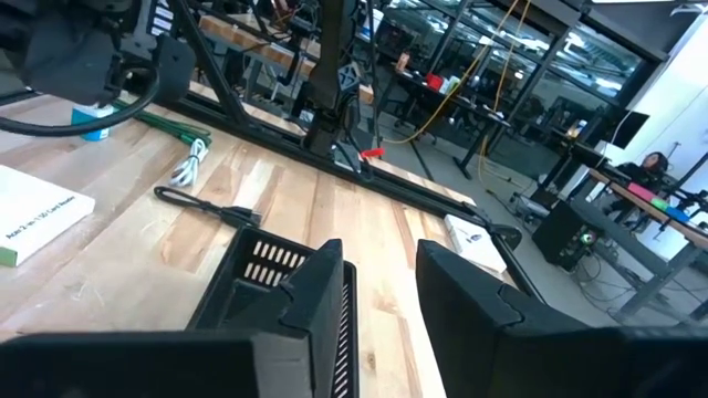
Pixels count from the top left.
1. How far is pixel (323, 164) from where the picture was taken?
approx. 626 millimeters
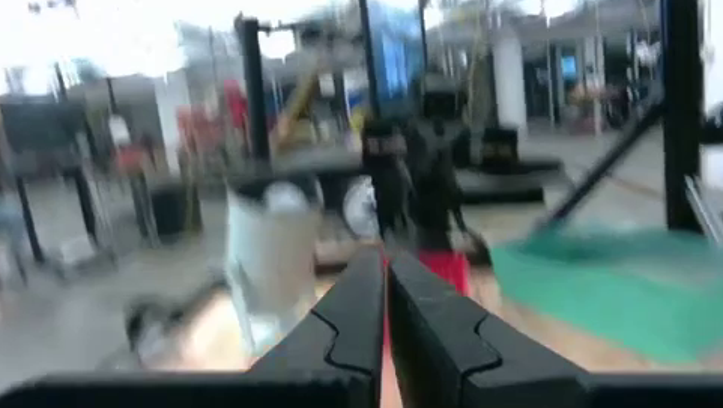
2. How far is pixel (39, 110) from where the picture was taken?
approx. 3556 millimeters
